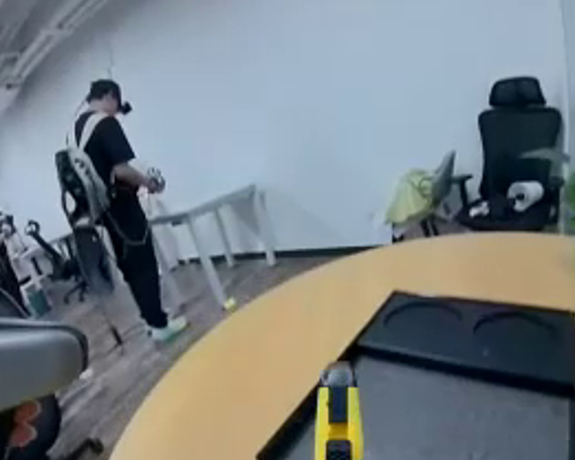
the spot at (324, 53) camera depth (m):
2.34
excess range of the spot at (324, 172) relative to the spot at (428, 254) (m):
2.00
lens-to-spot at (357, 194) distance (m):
2.56
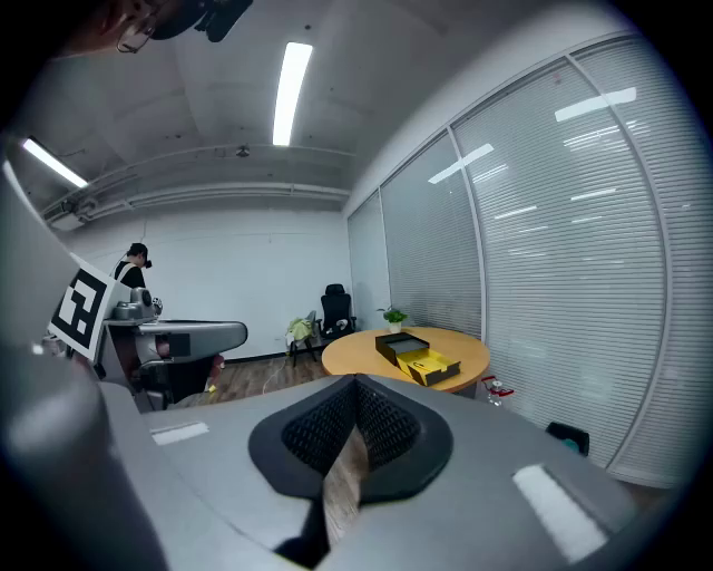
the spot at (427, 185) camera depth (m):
1.32
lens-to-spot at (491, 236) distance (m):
0.91
